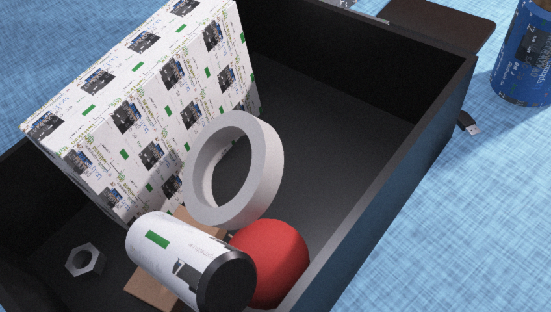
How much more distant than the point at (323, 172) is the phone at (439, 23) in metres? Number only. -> 0.106
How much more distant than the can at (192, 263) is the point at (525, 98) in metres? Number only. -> 0.166
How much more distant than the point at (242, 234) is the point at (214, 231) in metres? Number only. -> 0.063
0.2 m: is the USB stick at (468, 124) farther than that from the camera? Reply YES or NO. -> YES
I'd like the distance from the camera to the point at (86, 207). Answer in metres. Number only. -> 0.480
